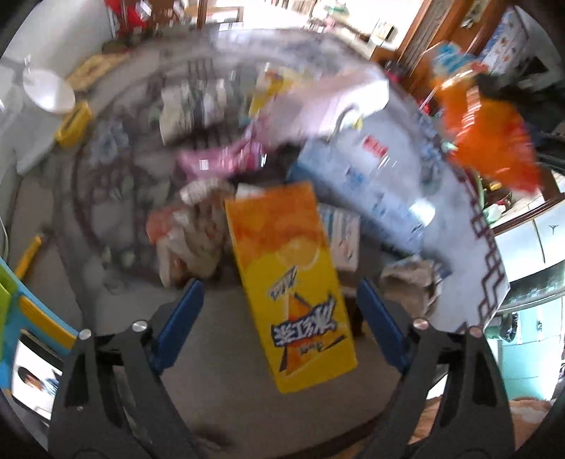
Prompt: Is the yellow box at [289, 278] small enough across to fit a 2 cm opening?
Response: no

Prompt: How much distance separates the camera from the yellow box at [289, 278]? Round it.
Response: about 13 cm

